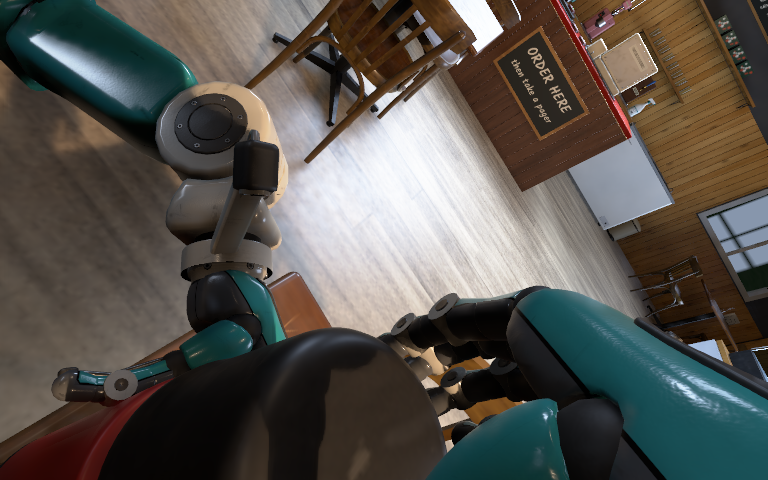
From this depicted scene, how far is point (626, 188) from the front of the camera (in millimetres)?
5153

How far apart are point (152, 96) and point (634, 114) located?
18.884 ft

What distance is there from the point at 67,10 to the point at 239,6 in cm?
183.5

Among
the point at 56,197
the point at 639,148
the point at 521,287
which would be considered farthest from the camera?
the point at 639,148

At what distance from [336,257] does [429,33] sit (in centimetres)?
126.3

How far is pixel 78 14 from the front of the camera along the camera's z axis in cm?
23.3

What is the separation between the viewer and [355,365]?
10.2 cm

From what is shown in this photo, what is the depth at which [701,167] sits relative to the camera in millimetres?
5266

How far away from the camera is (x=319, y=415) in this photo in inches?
3.51

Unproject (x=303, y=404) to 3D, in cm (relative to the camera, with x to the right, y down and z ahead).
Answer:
(-1.7, 3.5, 8.7)

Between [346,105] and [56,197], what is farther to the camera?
[346,105]

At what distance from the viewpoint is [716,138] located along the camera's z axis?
507.5 cm

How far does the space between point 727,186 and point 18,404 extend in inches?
267.52

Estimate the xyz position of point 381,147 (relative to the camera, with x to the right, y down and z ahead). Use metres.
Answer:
(-0.013, -0.490, 2.193)

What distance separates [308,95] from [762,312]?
6921 millimetres

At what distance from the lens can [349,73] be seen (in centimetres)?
225.4

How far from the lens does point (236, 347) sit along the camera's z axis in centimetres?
17.8

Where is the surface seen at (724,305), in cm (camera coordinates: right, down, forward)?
(480.5, 92.4, 584.5)

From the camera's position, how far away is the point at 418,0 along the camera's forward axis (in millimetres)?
1207

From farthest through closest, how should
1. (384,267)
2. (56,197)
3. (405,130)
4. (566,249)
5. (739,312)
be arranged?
(739,312) > (566,249) > (405,130) > (384,267) > (56,197)

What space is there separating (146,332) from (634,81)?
3519 millimetres

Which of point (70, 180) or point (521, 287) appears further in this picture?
point (521, 287)

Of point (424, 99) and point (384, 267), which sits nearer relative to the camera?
point (384, 267)
